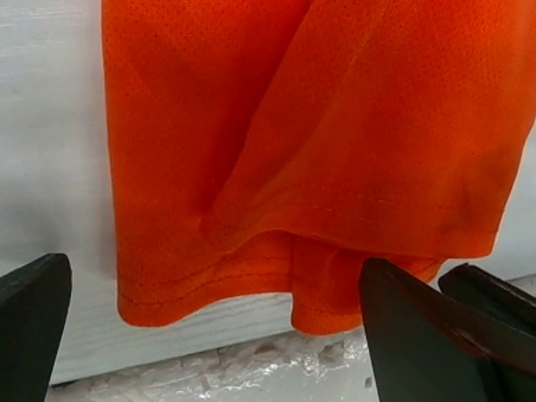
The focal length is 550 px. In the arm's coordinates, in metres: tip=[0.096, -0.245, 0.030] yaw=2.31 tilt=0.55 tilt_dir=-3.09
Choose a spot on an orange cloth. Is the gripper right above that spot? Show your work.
Orange cloth: pixel (332, 36)
Spot straight below the gripper: (210, 266)
Error right in the picture: about 0.020 m
Error up in the picture: about 0.063 m
Picture right, in the arm's axes = (cos(yaw), sin(yaw)) = (cos(2.31), sin(2.31)) = (-0.674, 0.739)
Picture up, in the arm's axes = (-sin(yaw), cos(yaw)) = (-0.739, -0.674)
Move = error right * picture right + error up * picture up = 0.020 * (-0.674, 0.739) + 0.063 * (-0.739, -0.674) = (-0.060, -0.028) m
Goal = tip + move = (0.096, -0.245) + (-0.060, -0.028) = (0.036, -0.273) m
Distance to move = sqrt((-0.060)^2 + (-0.028)^2) = 0.066 m
Lined up (within 0.02 m)? 0.066 >= 0.02, so no
